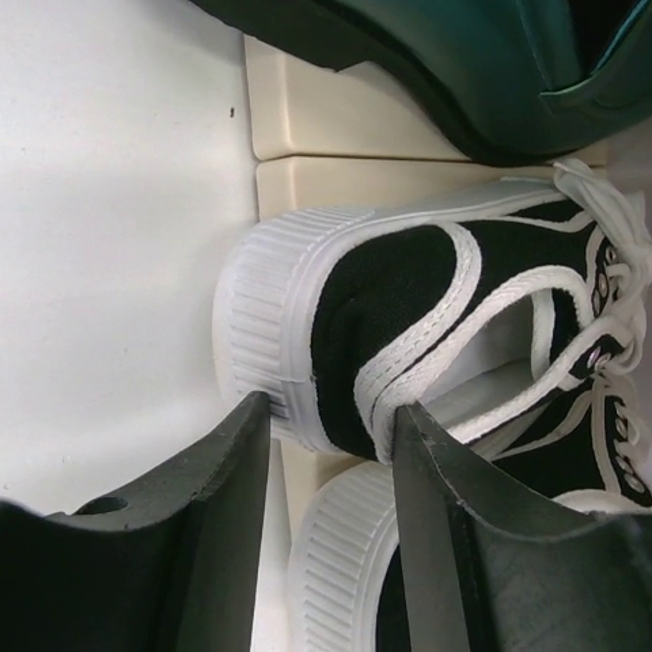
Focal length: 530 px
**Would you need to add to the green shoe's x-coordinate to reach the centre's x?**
No

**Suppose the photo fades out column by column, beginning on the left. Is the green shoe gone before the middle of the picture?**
No

